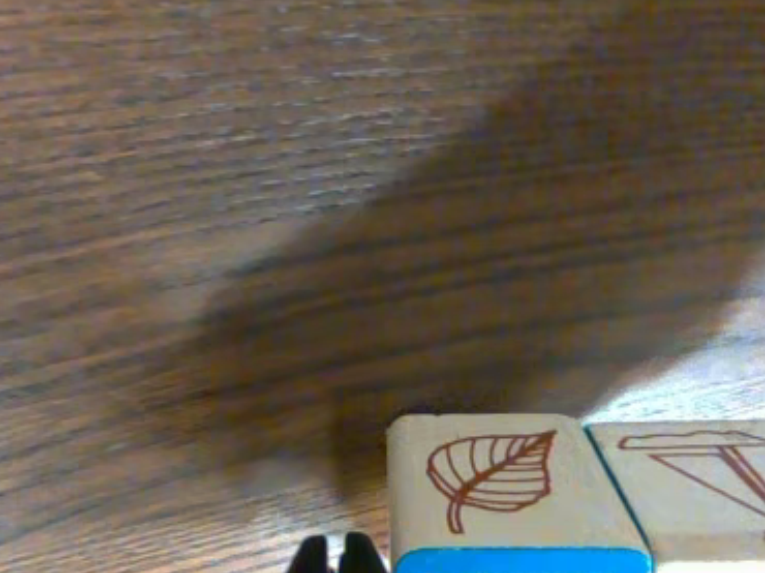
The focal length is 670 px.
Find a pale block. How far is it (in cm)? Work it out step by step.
Pixel: (519, 551)
Endpoints: (393, 558), (648, 558)
Size in pixels = 648 - 393 = 255 px
Physical size ≈ 2.9 cm
Depth = focal length × physical size / size in pixels = 670 × 2.9 / 255 = 7.6 cm
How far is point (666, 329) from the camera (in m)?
0.122
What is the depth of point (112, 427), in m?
0.090
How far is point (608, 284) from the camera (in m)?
0.113
